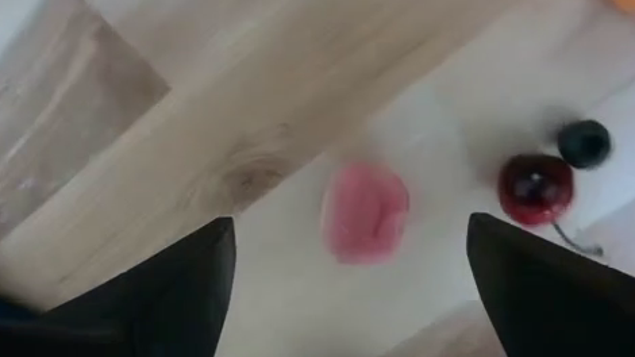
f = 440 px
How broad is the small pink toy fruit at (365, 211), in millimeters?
26 mm
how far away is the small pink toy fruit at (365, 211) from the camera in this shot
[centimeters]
13.7 cm
